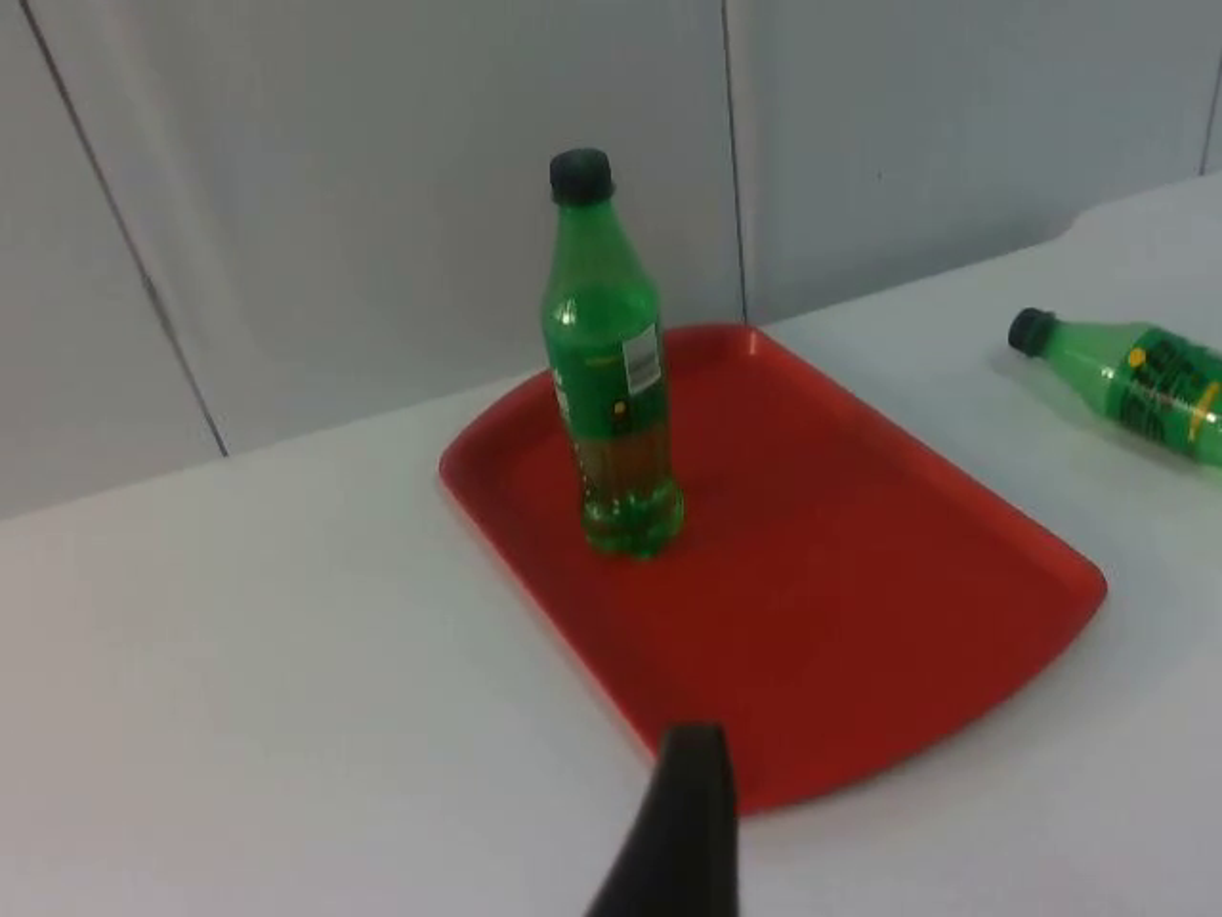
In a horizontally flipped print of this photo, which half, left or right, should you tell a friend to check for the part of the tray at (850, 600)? Left.
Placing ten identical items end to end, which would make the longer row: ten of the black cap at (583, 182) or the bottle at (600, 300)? The bottle.
